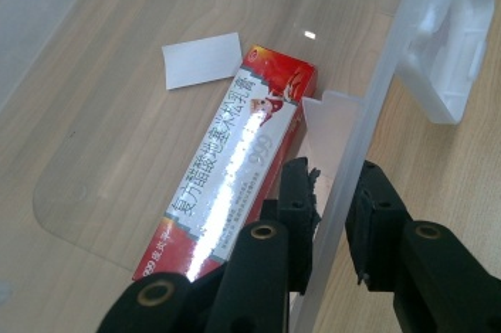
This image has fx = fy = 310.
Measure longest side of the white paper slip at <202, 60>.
Estimated 0.052 meters.
